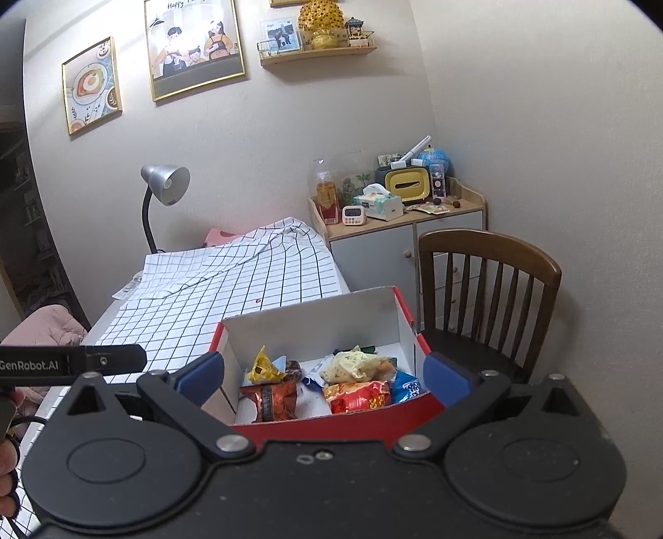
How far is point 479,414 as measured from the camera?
0.064m

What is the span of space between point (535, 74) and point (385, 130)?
69.6 centimetres

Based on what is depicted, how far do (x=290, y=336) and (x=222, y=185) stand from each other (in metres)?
0.902

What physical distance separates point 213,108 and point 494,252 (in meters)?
1.115

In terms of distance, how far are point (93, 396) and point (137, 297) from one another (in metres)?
1.010

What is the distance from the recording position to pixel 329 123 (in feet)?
3.677

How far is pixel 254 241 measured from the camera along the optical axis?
1.045m

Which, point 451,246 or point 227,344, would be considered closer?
point 227,344

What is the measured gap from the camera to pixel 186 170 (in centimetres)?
90.4

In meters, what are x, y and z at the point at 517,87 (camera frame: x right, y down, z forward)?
(0.565, -0.567, 0.635)

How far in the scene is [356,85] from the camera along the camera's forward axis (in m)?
1.068

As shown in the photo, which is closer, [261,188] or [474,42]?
[474,42]

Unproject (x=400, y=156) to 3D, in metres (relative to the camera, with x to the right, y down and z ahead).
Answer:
(0.319, -0.526, 1.195)

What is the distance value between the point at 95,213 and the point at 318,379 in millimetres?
1289

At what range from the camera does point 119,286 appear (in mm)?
1235

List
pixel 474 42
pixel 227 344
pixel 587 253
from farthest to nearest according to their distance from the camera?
1. pixel 474 42
2. pixel 587 253
3. pixel 227 344

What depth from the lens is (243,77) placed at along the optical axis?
98.7cm

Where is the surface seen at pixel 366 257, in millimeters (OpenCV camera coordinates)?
(137, -81, 1002)

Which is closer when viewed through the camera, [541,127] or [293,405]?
[293,405]

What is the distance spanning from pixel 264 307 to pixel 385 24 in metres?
1.253

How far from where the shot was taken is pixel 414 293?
109.5cm

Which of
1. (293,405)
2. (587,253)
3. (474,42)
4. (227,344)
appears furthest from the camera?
(474,42)

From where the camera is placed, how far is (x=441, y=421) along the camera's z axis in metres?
0.063
